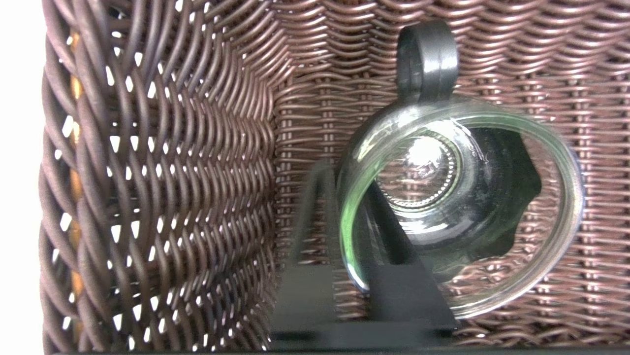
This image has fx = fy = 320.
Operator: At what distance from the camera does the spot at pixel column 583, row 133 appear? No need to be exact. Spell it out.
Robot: one hundred sixty-two millimetres
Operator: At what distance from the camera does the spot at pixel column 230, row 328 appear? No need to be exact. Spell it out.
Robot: one hundred thirty-four millimetres
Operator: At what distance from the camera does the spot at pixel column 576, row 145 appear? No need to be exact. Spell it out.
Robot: one hundred sixty-three millimetres
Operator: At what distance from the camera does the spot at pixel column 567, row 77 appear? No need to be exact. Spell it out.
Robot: one hundred sixty-three millimetres
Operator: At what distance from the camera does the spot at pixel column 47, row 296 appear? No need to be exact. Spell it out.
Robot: seventy-seven millimetres
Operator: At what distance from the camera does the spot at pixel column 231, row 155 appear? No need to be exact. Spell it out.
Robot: one hundred thirty-nine millimetres
